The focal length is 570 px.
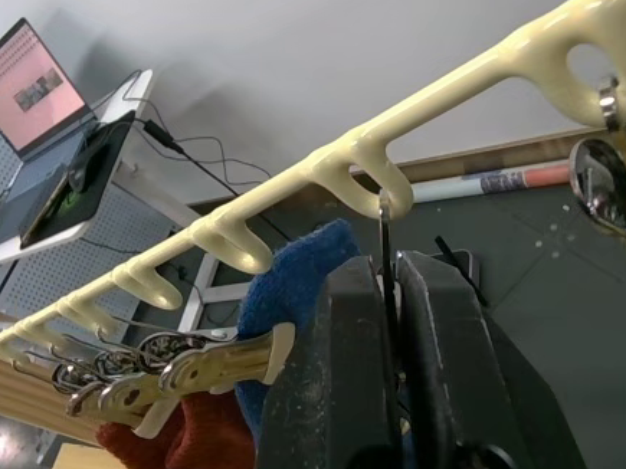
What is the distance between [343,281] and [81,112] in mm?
1230

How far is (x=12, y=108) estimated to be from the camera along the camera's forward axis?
128.0 centimetres

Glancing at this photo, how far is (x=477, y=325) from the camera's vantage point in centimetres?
7.3

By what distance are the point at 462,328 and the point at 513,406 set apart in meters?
0.012

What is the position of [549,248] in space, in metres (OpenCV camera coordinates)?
(0.466, 0.027, 1.087)

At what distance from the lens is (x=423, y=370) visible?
7.0 centimetres

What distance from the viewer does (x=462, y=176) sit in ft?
4.179

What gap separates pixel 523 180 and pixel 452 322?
115.6 centimetres

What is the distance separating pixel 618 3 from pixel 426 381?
56 mm

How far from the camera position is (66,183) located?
1.081 meters

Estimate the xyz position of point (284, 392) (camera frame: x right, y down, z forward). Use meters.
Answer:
(-0.003, 0.019, 0.069)

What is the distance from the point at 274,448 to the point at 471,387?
0.076ft

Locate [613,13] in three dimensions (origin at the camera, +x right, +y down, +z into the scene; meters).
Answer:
(0.041, -0.030, 0.073)

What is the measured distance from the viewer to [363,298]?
80mm

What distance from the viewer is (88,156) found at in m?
1.052

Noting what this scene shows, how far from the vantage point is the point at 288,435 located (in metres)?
0.063

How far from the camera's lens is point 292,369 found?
0.073 m
